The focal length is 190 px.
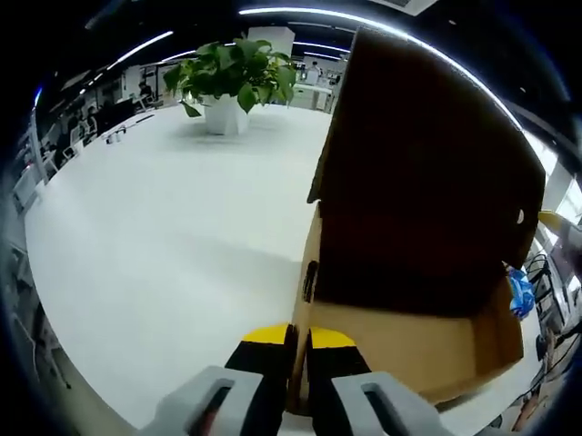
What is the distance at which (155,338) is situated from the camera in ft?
0.428

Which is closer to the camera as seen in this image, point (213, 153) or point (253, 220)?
point (253, 220)

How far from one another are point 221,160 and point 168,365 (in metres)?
0.373

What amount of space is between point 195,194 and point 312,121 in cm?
59.8

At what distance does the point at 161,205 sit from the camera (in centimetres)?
24.7

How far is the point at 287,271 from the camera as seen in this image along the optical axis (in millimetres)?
213

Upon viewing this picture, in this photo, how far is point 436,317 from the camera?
166 mm

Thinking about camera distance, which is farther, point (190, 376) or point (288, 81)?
point (288, 81)

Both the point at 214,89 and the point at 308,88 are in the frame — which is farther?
the point at 308,88

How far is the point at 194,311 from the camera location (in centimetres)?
16.2

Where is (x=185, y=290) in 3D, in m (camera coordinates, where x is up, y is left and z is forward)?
(-0.057, 0.122, 0.174)

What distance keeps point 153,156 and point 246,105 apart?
27.1 cm

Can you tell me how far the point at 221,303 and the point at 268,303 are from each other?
4.9cm

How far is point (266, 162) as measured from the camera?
1.217 ft

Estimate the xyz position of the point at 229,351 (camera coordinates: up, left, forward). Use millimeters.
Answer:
(-105, 64, 145)

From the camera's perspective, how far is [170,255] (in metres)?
0.196

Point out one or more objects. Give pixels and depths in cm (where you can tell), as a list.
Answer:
- brown cardboard shoe box [400,341]: 15.0 cm
- white table [164,236]: 21.2 cm
- potted plant [232,77]

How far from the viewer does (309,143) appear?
1.577ft
